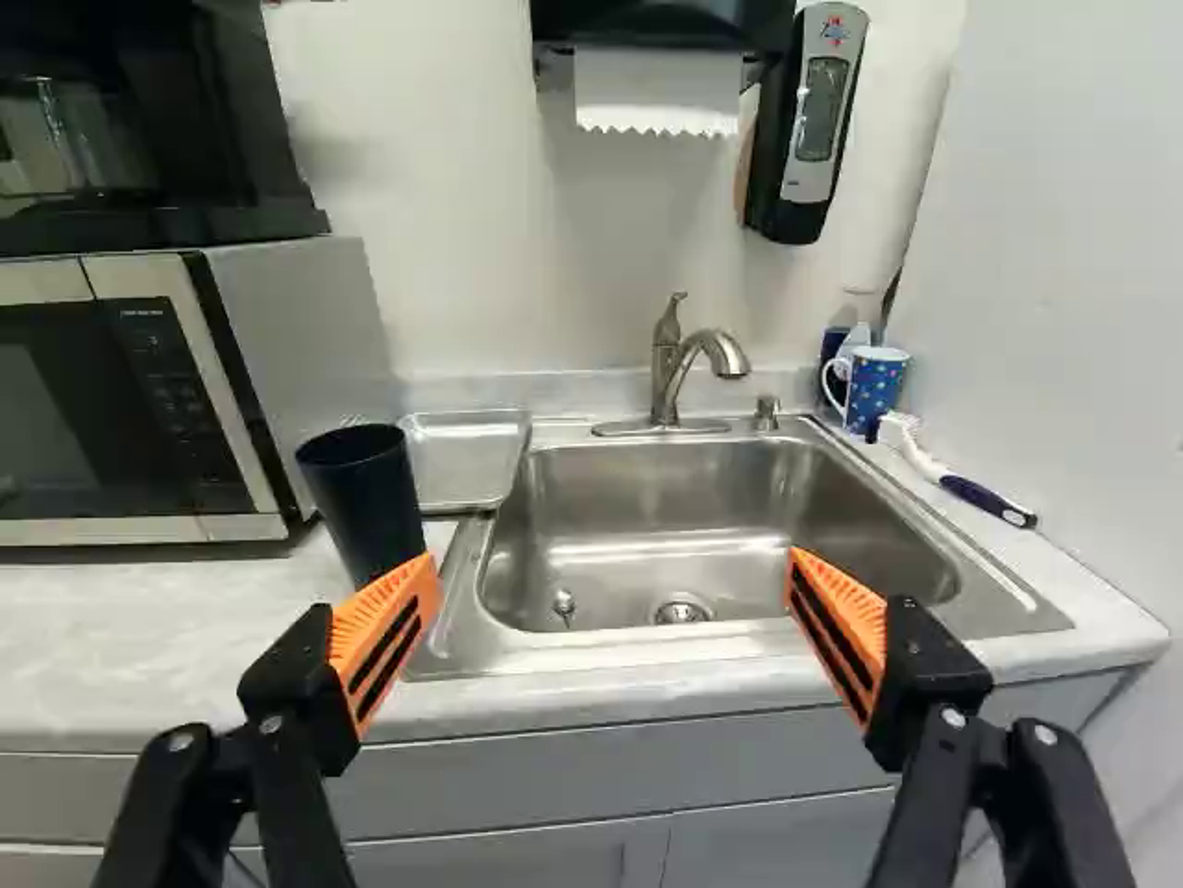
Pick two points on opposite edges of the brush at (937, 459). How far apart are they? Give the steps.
True size ~ 26.5 cm
Edges: (882, 416), (1025, 528)
Size in pixels = sqrt((1025 - 882)**2 + (528 - 416)**2) = 182 px
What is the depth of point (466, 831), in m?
0.41
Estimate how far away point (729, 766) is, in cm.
40.4
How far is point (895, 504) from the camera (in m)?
0.60
